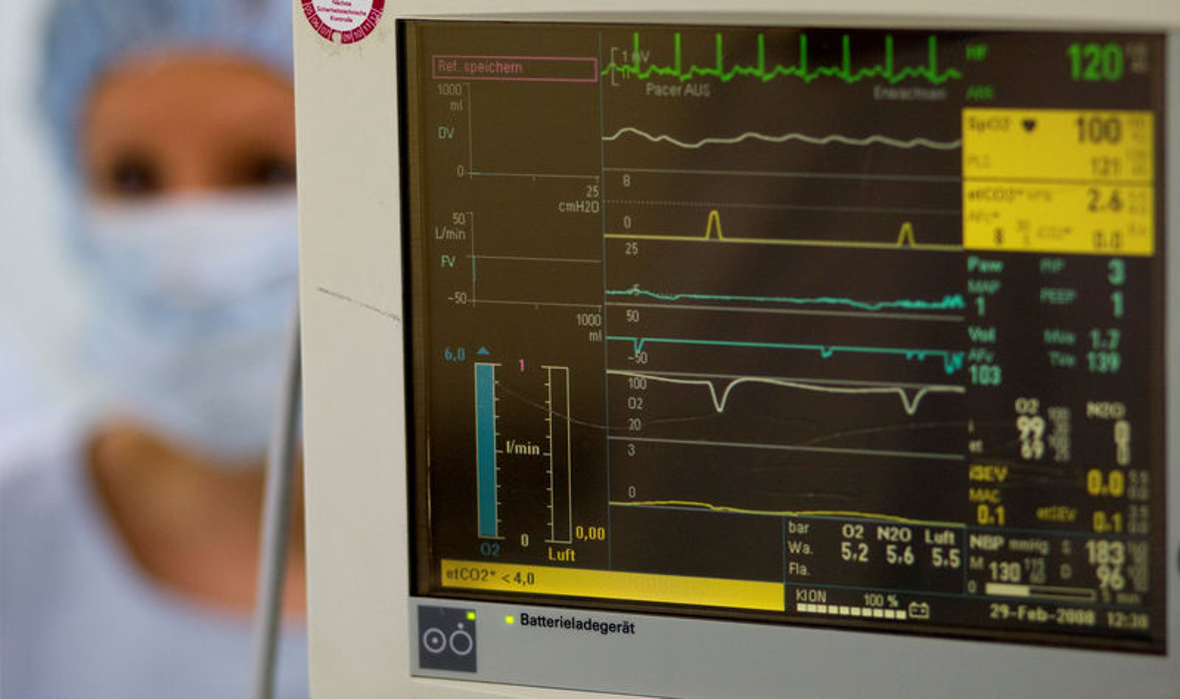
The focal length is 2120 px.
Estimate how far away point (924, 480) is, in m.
0.490
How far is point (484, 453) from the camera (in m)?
0.516
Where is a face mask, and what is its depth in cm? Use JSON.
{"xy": [193, 314], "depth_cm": 103.8}
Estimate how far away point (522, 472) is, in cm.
51.4
